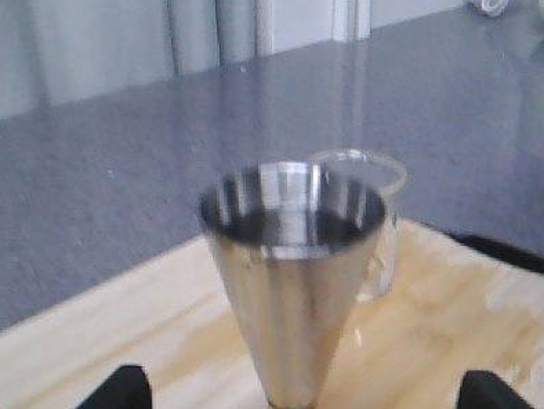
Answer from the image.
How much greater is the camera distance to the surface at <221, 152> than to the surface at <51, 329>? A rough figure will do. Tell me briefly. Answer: It's 25 centimeters farther away.
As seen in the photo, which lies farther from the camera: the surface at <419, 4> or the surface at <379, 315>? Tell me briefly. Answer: That's the surface at <419, 4>.
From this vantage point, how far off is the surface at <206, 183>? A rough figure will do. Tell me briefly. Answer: About 51 centimeters from the camera.
